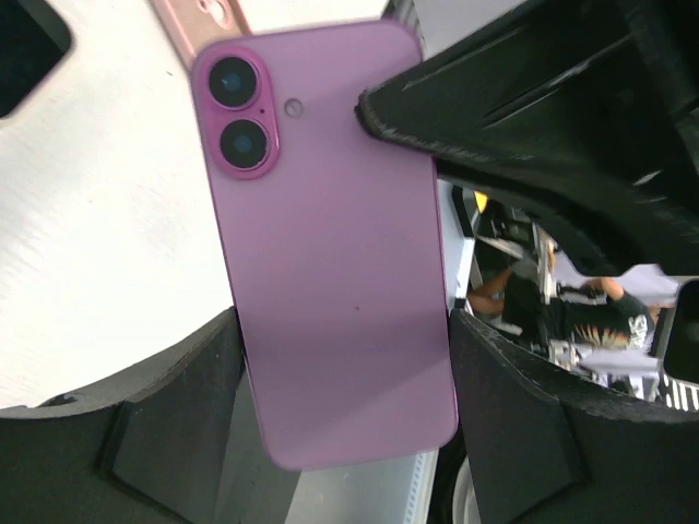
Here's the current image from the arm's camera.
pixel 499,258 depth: 123.7 in
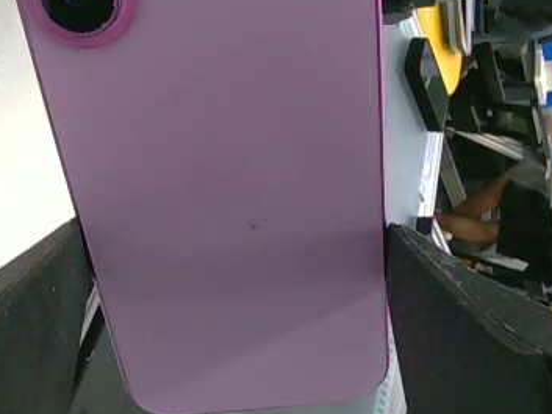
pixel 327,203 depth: 5.5 in
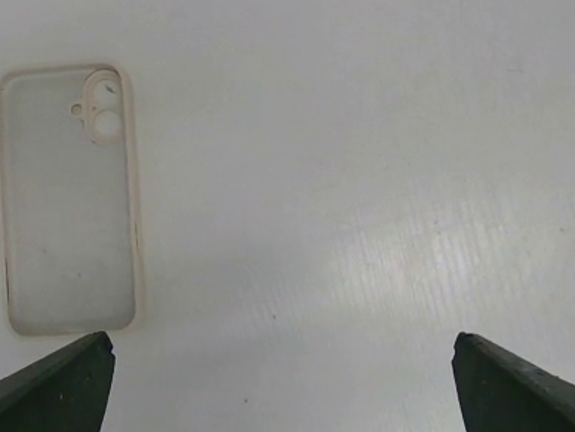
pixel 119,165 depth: 12.7 in
